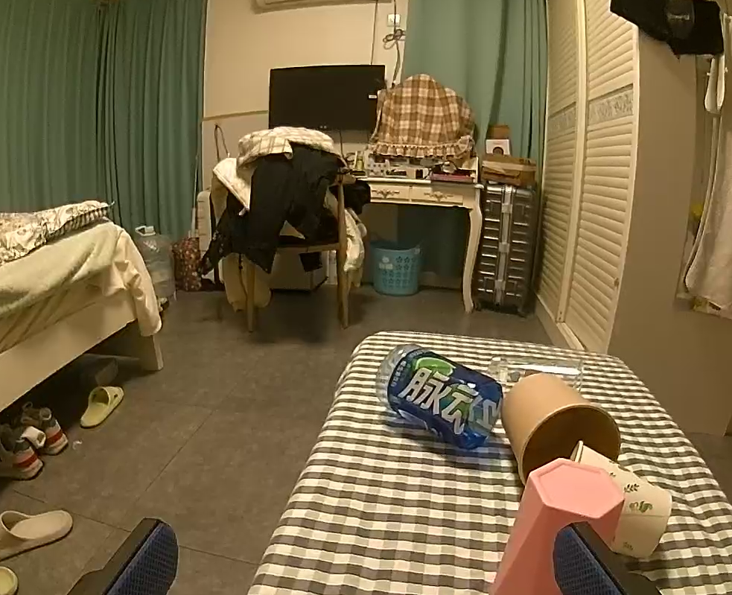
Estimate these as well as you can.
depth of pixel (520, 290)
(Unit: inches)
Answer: 94.5
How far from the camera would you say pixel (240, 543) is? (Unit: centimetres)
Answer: 84.8
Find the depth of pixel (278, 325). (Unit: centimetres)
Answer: 216.9
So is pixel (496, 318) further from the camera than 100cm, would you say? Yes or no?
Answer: yes
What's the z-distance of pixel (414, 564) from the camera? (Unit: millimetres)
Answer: 252
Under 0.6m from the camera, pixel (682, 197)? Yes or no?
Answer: no
